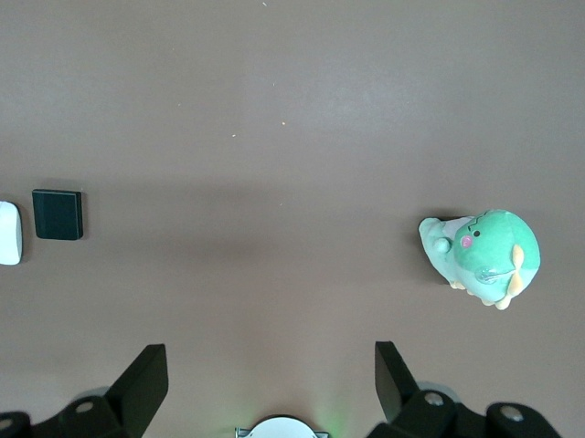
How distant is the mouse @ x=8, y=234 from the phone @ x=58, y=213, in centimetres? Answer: 9.4 centimetres
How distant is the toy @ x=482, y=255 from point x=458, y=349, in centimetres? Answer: 30.3 centimetres
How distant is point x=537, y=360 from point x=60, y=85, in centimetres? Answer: 98.1 centimetres
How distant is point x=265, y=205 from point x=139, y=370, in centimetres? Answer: 48.5 centimetres
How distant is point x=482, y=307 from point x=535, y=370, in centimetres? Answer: 18.3 centimetres
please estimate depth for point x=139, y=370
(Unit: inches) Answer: 4.9 inches
